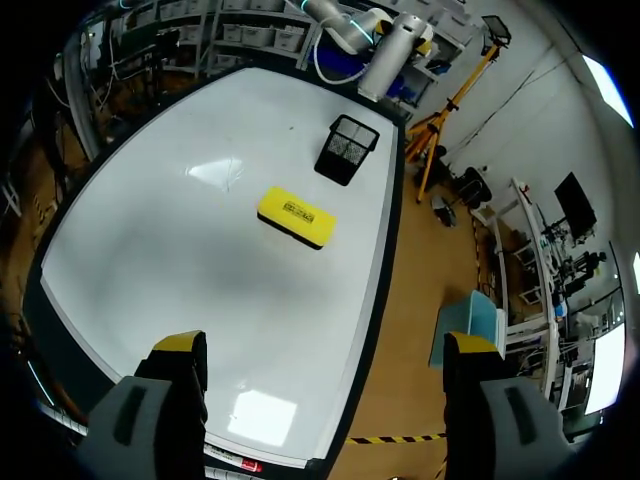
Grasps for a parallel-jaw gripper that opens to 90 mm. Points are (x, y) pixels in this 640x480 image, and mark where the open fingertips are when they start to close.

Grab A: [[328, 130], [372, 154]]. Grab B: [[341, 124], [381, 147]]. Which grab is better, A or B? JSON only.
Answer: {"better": "A", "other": "slips"}

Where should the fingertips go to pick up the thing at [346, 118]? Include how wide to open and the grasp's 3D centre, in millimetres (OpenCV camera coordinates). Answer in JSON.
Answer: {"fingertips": [[327, 130], [372, 155]], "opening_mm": 90, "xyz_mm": [44, -180, 339]}

